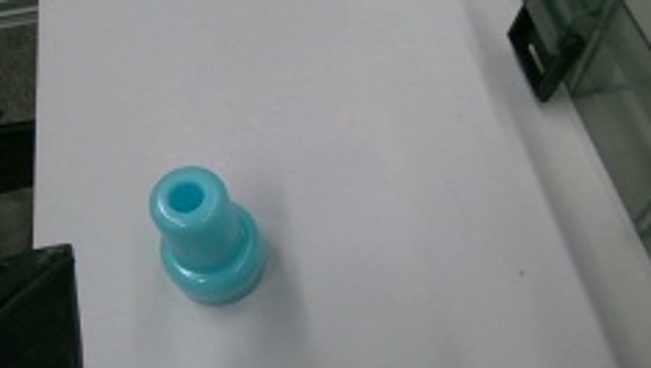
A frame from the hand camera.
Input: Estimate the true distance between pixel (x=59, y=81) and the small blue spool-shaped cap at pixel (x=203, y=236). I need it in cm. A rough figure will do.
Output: approximately 10 cm
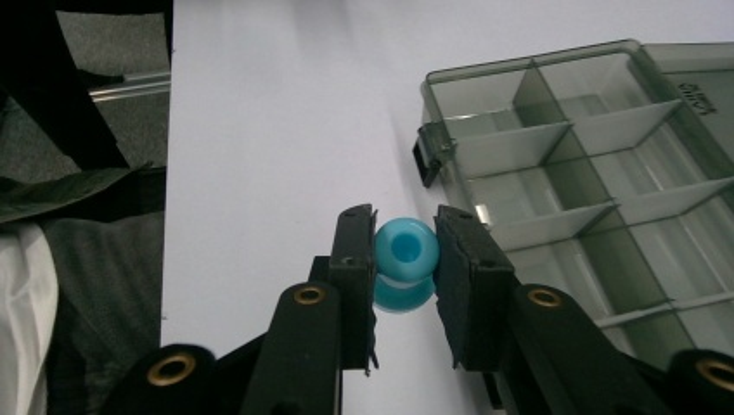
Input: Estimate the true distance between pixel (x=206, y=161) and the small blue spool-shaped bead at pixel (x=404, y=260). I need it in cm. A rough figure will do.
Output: approximately 19 cm
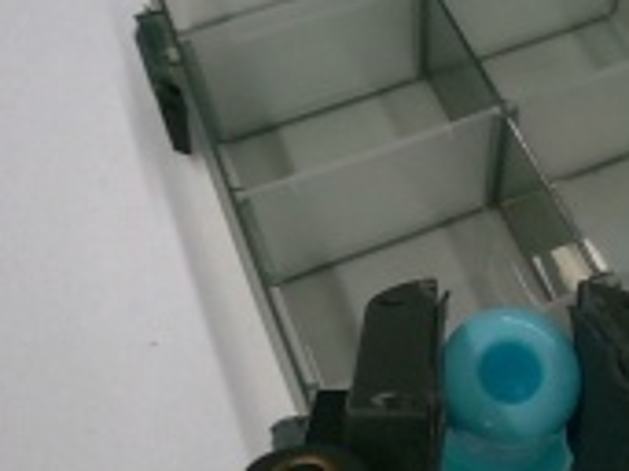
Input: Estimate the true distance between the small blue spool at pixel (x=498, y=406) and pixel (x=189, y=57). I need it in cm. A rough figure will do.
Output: approximately 14 cm
